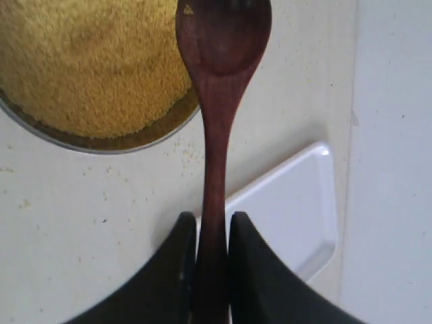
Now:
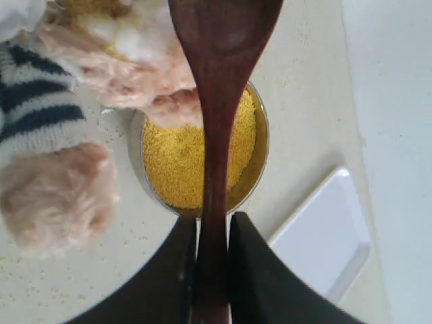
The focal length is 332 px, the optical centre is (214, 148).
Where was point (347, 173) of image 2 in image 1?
[327, 152]
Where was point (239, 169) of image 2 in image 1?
[171, 98]
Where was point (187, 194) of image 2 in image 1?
[73, 111]
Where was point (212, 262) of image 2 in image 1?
moved
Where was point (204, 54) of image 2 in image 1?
moved
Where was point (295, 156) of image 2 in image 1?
[266, 114]
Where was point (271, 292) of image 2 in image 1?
on the gripper
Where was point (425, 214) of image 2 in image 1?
[410, 218]
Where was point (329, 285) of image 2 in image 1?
hidden
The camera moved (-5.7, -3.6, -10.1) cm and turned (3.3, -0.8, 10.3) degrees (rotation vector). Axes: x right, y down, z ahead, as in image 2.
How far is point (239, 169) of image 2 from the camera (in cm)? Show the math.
Match in image 1: (171, 98)
Lens distortion: small
With the camera's turn undone = (171, 98) rotated by (-3.3, 0.8, -10.3) degrees = (169, 125)
Shift in x = 169 - 239 = -70 px
Pixels from centre = 169 - 214 = -45 px
Depth = (focal length * move right - pixels from centre * move ahead) / shift = (332 * (-5.7) - (-45) * (-10.1)) / (-70) = (-1892.4 - 454.5) / (-70) = -2346.9 / (-70) = 33.5 cm
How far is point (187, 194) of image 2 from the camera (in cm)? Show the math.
Match in image 1: (73, 111)
Lens distortion: small
With the camera's turn undone = (73, 111) rotated by (-3.3, 0.8, -10.3) degrees = (76, 155)
Shift in x = 76 - 187 = -111 px
Pixels from centre = 76 - 214 = -138 px
Depth = (focal length * move right - pixels from centre * move ahead) / shift = (332 * (-5.7) - (-138) * (-10.1)) / (-111) = (-1892.4 - 1393.8) / (-111) = -3286.2 / (-111) = 29.6 cm
